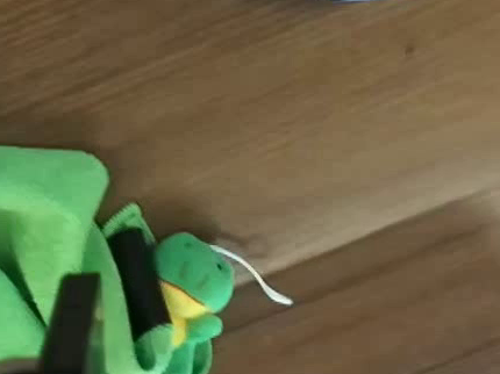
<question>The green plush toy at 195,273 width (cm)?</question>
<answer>3.4 cm</answer>
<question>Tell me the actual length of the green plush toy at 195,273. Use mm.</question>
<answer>52 mm</answer>
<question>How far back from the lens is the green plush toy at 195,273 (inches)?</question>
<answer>15.6 in</answer>
